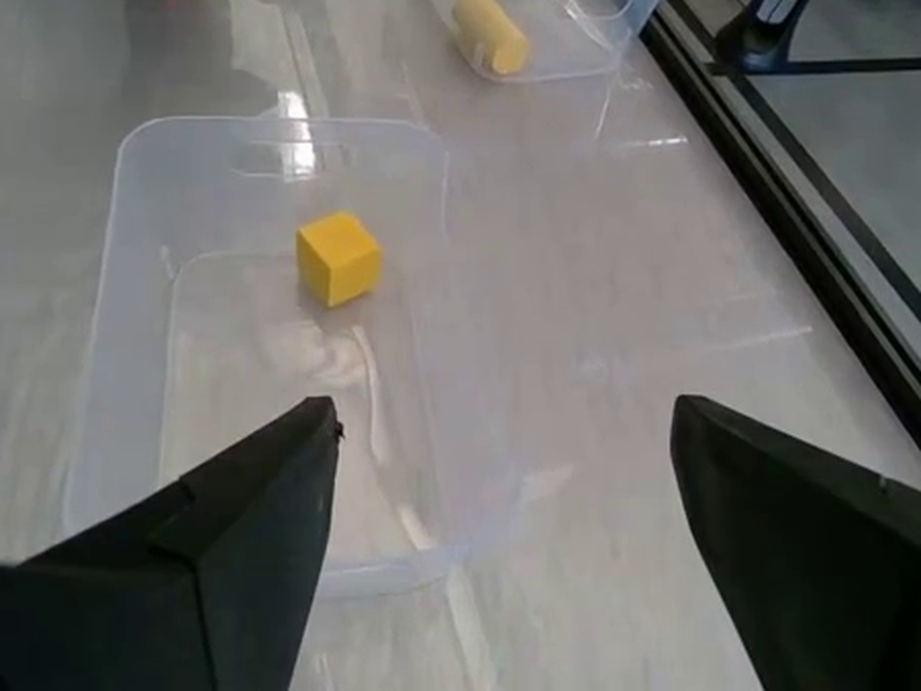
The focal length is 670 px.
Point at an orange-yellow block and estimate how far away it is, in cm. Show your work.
Location: (340, 252)
Endpoints: (321, 220), (354, 295)
Size in the image = √((354 − 321)² + (295 − 220)²) = 82 px
Physical size ≈ 4.0 cm
Depth = focal length × physical size ÷ size in the image = 670 × 4.0 ÷ 82 = 32.7 cm
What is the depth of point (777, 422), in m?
0.340
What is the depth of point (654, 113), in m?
0.477
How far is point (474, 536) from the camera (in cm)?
28.3
